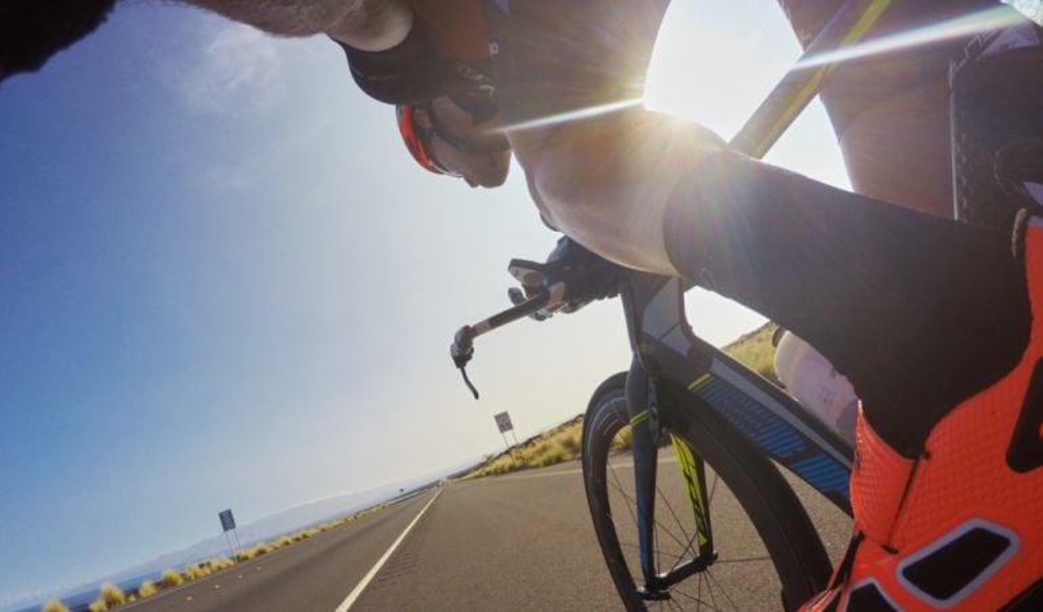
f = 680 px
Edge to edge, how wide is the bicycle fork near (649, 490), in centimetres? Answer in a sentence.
The real width of the bicycle fork near (649, 490) is roughly 9.5 centimetres.
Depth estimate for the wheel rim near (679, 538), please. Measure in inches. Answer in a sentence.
The camera sees the wheel rim near (679, 538) at a depth of 49.3 inches.
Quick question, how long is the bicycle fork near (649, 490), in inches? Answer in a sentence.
The estimate for the length of the bicycle fork near (649, 490) is 12.9 inches.
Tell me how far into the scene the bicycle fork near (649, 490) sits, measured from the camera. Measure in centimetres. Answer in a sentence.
Seen from the camera, the bicycle fork near (649, 490) lies at a depth of 95.8 centimetres.
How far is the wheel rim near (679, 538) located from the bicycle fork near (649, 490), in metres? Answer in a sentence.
A string stretched from the wheel rim near (679, 538) to the bicycle fork near (649, 490) would measure 0.358 metres.
